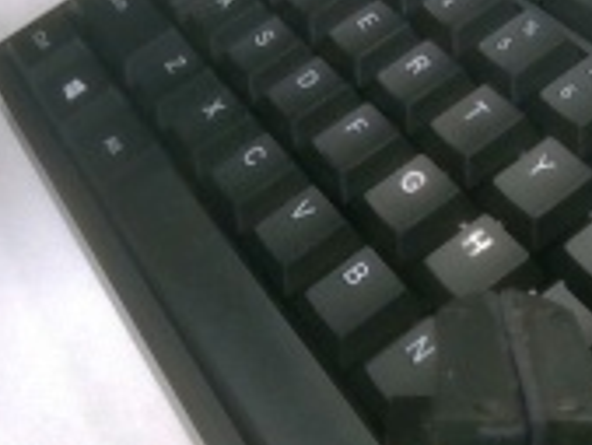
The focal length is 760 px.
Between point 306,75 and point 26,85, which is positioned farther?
point 26,85

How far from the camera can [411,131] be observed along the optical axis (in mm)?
150

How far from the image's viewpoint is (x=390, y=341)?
12.4 cm

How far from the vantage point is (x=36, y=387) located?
0.166m

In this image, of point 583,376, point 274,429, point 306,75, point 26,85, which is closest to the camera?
point 583,376

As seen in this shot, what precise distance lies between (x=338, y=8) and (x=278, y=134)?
33 millimetres

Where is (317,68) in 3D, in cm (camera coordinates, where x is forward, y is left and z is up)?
(16.5, -0.5, 3.2)

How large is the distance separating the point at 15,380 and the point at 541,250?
0.369 feet

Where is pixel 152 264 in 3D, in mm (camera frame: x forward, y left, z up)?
(152, 27, -8)

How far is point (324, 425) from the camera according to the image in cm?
12.0

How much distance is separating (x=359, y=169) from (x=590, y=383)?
0.078 m

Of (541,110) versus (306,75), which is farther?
(306,75)

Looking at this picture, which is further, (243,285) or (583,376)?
(243,285)

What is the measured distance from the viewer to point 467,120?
0.142 meters

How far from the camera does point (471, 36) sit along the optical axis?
0.157 m

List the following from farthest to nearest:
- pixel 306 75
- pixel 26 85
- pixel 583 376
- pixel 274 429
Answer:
pixel 26 85 → pixel 306 75 → pixel 274 429 → pixel 583 376

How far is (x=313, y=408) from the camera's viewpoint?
0.122 metres

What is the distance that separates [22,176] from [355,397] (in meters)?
0.119

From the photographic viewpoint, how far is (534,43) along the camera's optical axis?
148 mm

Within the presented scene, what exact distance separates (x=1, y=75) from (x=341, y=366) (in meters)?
0.127

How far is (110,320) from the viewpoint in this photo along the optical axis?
0.170 metres

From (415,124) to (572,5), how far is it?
0.041m

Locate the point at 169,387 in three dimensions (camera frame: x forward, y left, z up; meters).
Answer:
(0.155, 0.024, -0.033)
